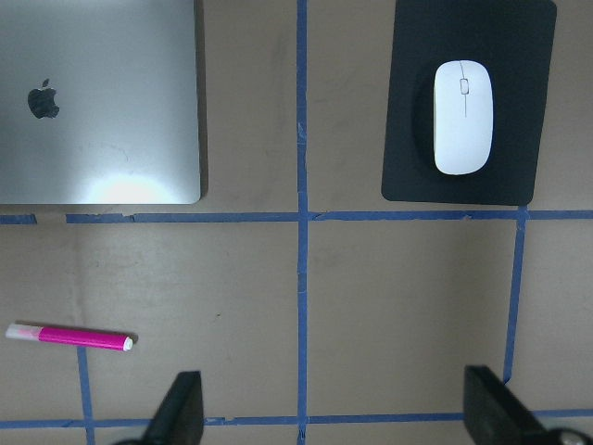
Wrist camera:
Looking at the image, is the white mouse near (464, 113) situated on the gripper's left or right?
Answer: right
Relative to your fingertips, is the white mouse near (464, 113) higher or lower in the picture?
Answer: higher
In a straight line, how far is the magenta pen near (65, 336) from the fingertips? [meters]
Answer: 0.412 m
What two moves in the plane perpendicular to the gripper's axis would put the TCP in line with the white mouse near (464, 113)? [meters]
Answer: 0.149 m to the right, 0.140 m up
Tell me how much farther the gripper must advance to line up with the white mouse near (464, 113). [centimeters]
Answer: 27.2 cm
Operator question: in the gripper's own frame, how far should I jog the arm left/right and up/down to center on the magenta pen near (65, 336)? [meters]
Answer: 0.267 m to the left, 0.093 m down
